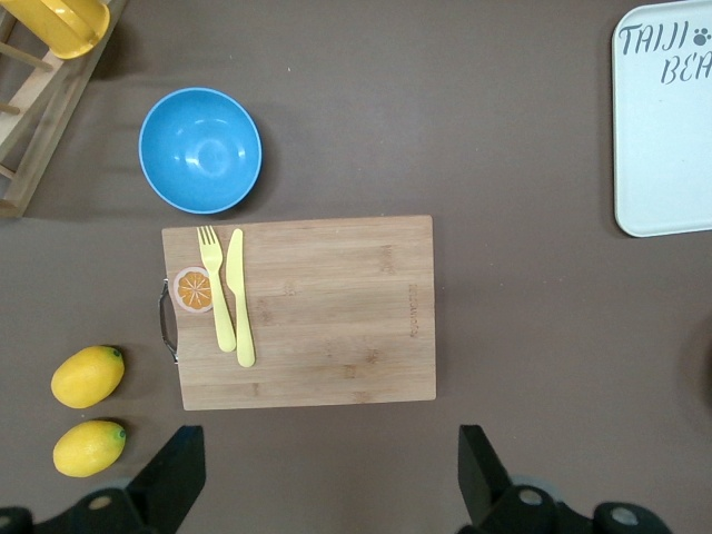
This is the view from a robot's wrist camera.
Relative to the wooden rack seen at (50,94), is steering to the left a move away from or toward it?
Toward

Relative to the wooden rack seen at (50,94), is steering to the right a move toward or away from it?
Away from

